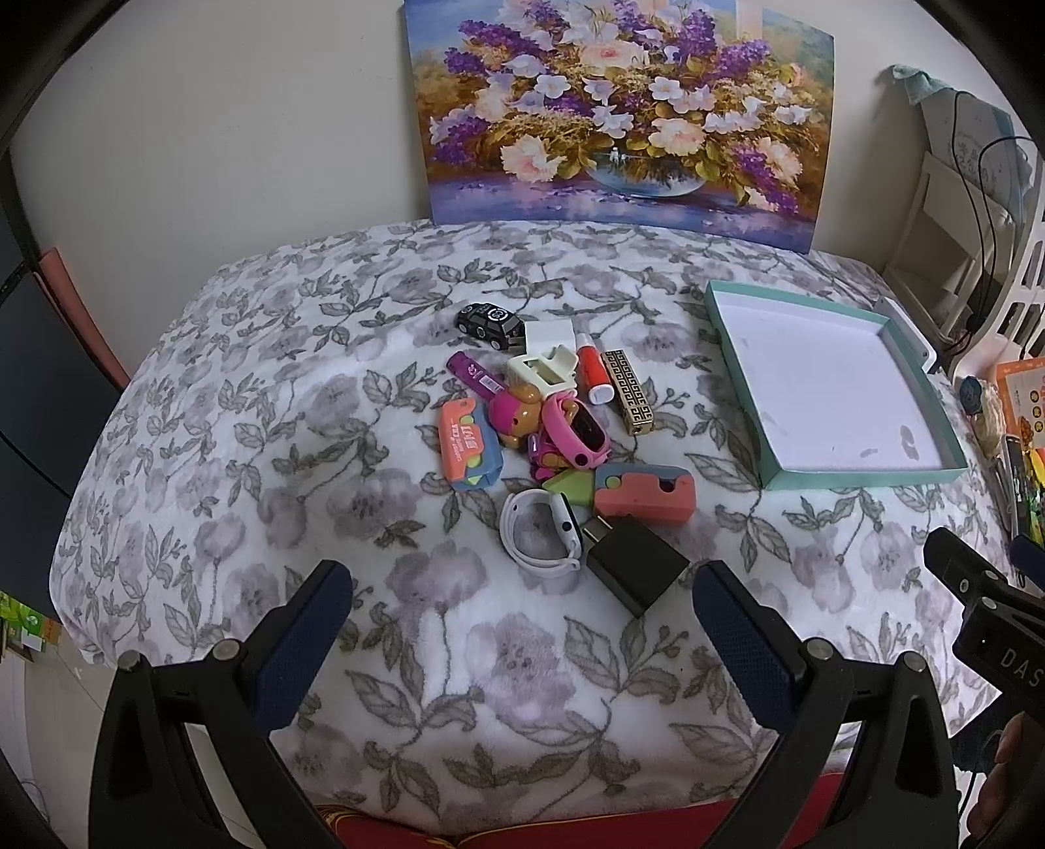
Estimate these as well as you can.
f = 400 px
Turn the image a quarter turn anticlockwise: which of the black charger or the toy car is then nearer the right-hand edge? The black charger.
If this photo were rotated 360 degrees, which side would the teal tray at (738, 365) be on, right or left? Right.
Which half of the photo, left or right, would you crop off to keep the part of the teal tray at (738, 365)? Left.
